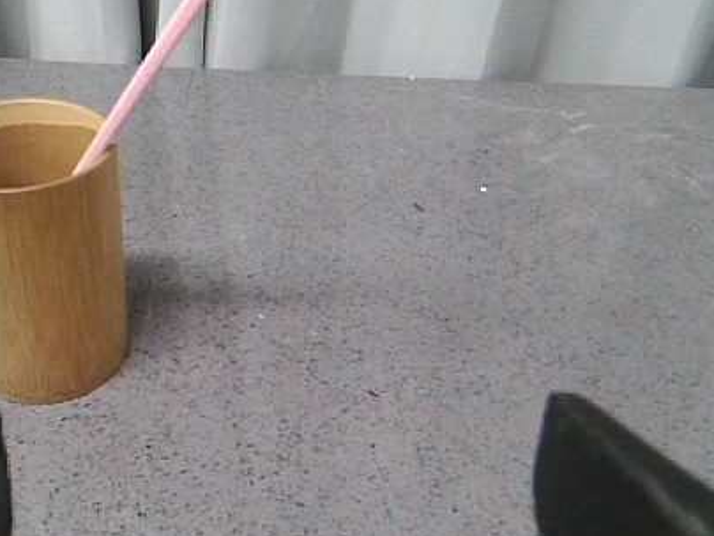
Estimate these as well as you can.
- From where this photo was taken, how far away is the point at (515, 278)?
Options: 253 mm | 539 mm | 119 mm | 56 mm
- 539 mm
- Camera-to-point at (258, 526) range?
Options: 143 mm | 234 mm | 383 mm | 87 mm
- 383 mm
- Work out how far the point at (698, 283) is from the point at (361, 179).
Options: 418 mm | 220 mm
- 220 mm
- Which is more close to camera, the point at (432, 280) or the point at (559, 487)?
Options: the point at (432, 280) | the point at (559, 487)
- the point at (559, 487)
